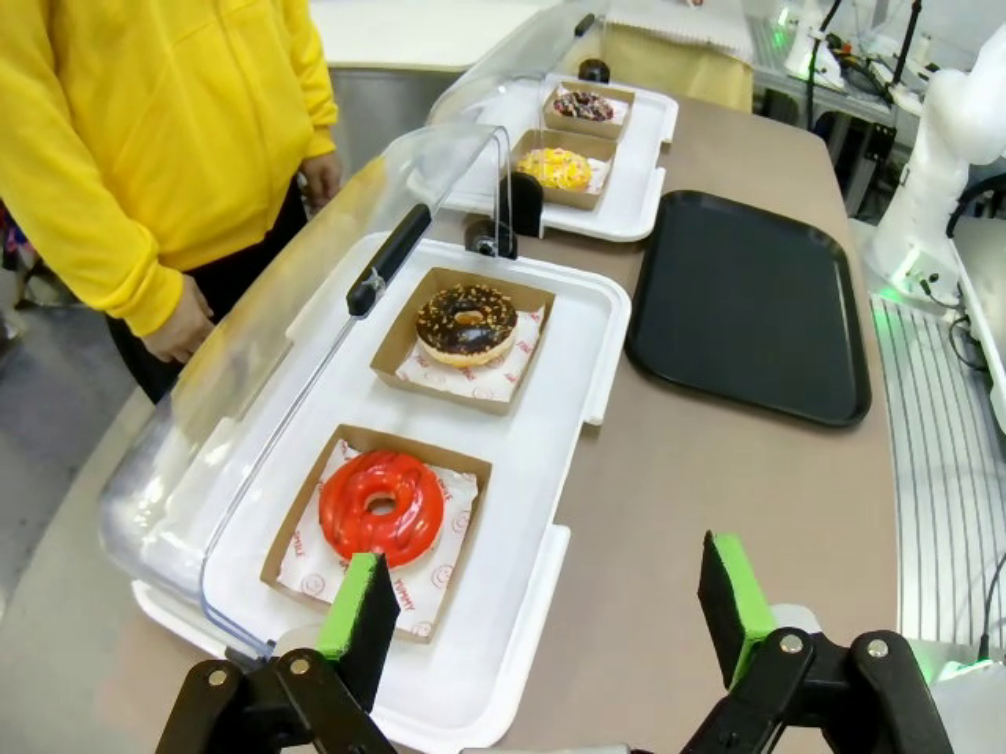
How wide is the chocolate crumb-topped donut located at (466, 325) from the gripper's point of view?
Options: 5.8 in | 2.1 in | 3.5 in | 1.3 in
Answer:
3.5 in
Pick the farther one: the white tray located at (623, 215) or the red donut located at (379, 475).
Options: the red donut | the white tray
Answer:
the white tray
